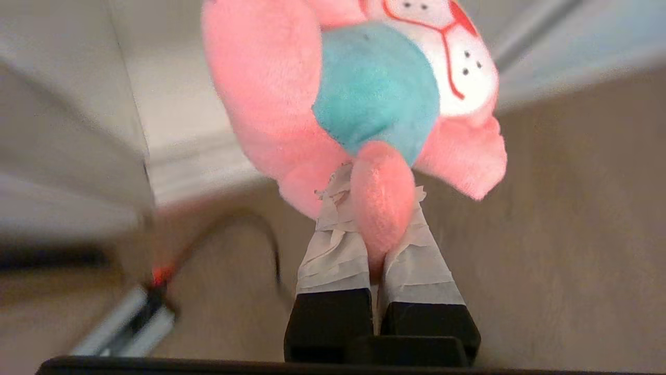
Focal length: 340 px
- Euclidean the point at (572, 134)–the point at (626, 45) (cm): 30
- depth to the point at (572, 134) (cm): 105
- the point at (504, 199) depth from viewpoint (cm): 95
